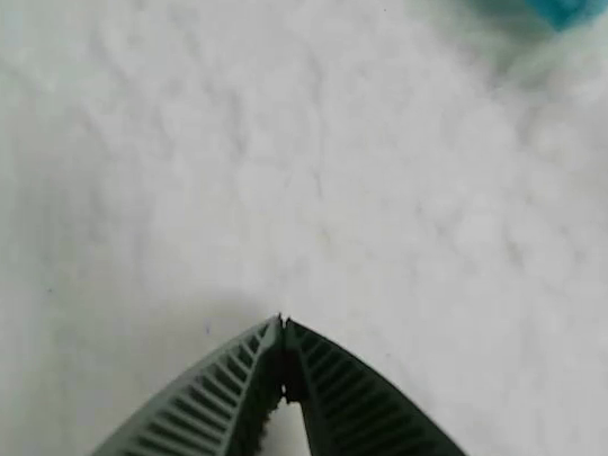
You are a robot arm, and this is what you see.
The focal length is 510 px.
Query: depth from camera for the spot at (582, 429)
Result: 4.9 in
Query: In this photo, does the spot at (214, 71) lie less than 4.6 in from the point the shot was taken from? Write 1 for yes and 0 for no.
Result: 0
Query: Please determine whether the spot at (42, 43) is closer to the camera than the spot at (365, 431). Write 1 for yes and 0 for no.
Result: 0
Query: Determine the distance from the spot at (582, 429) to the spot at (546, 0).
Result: 4.6 in
